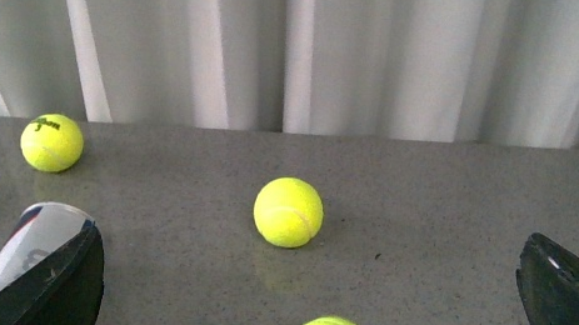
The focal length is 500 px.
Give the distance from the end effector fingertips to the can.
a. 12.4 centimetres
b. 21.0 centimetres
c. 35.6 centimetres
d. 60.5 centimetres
c
